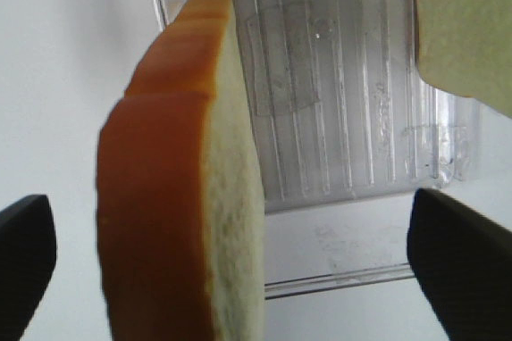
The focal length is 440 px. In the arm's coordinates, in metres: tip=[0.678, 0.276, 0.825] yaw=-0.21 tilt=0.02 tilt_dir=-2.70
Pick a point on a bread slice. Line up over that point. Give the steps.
Bread slice: pixel (180, 216)
Spot straight below the gripper: (231, 223)
Gap right in the image ≈ -0.010 m
Gap up in the image ≈ 0.027 m
Image right, in the arm's axes = (cos(yaw), sin(yaw)) = (cos(-0.21), sin(-0.21)) = (0.978, -0.208)
Image up, in the arm's axes = (-sin(yaw), cos(yaw)) = (0.208, 0.978)
Move = gap right × image right + gap up × image up = -0.010 × (0.978, -0.208) + 0.027 × (0.208, 0.978) = (-0.004, 0.028) m
New position = tip + move = (0.678, 0.276) + (-0.004, 0.028) = (0.674, 0.304) m
Distance to move = √((-0.004)² + 0.028²) = 0.028 m
Lined up already (within 0.02 m)? 0.028 ≥ 0.02, so no
